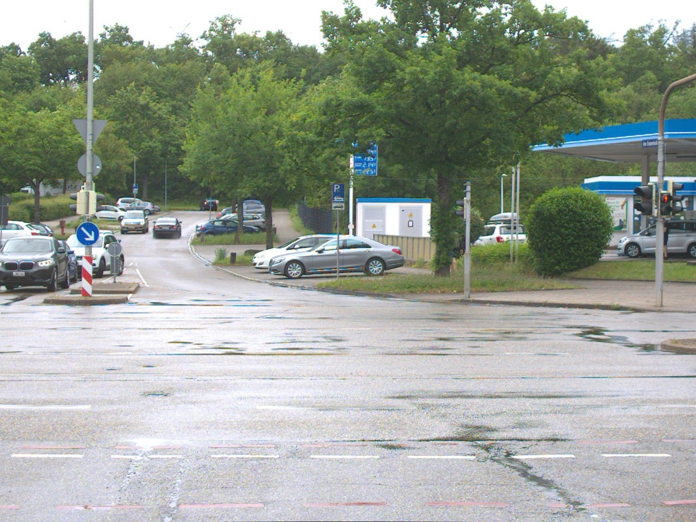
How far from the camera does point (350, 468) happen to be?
10214 mm

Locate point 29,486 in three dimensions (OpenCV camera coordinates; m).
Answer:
(-1.99, 1.40, 9.30)

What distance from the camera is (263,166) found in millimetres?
67840

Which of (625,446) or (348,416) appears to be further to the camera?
(348,416)

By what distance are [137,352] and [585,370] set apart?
6226 mm

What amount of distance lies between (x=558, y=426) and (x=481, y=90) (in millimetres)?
28316

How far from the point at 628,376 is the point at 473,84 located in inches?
942

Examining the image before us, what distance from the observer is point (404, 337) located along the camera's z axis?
23672mm

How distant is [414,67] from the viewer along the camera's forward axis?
42.4m

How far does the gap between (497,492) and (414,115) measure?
34.9 m

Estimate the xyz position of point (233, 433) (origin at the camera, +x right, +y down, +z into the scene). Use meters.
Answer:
(-0.94, 1.39, 12.16)

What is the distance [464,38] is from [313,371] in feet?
91.6

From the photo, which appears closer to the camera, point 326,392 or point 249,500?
point 249,500

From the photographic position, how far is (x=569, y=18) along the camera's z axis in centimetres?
4393

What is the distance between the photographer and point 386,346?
71.8 feet

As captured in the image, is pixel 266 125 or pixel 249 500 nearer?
pixel 249 500

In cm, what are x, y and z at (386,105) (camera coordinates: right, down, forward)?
(109, -439, 4218)

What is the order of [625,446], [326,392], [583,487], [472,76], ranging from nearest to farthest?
[583,487], [625,446], [326,392], [472,76]

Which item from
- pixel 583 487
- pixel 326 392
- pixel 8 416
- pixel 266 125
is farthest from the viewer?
pixel 266 125

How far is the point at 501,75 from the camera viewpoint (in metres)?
43.1

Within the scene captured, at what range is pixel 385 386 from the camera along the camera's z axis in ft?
52.4

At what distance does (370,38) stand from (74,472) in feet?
114

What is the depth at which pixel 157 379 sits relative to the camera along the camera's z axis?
16.4m
